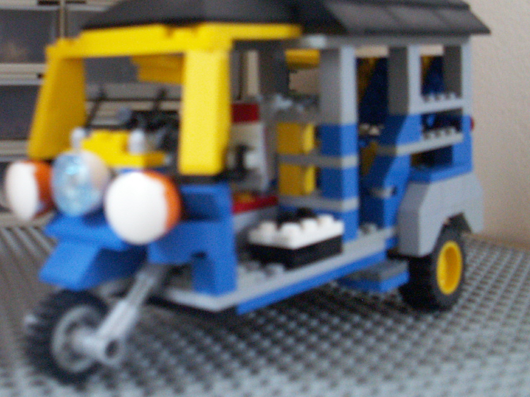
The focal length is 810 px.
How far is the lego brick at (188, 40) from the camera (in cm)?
21.8
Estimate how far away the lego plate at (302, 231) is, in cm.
23.3
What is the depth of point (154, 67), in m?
0.237
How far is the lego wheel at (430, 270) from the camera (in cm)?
27.5
